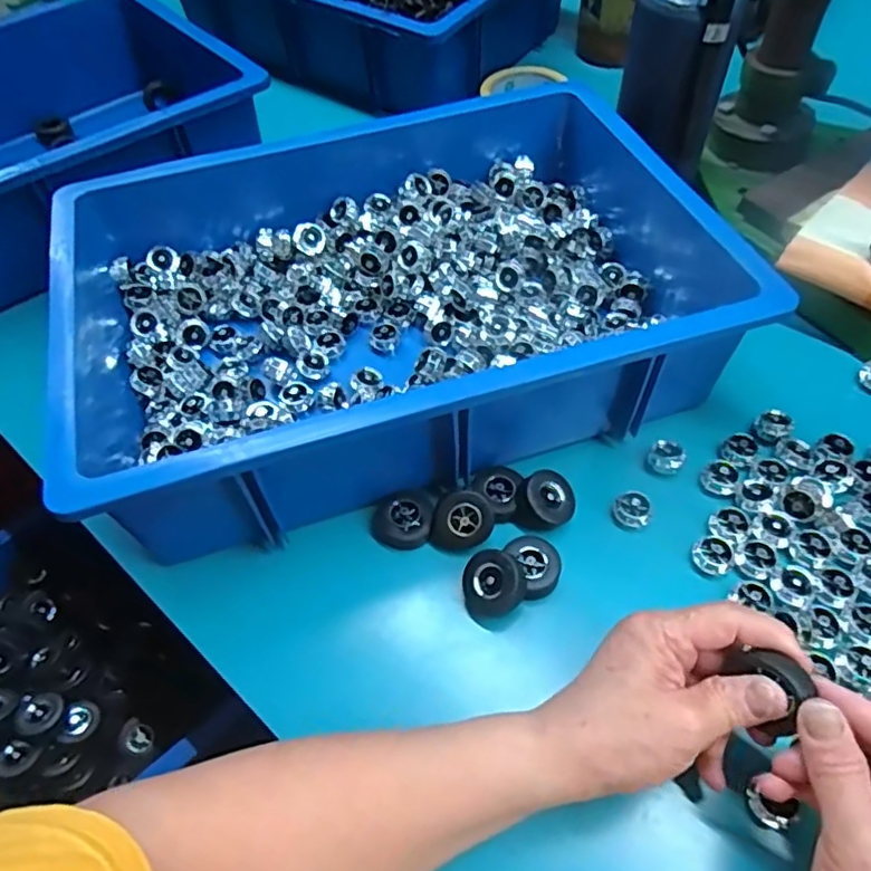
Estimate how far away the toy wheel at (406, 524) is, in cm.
42.9
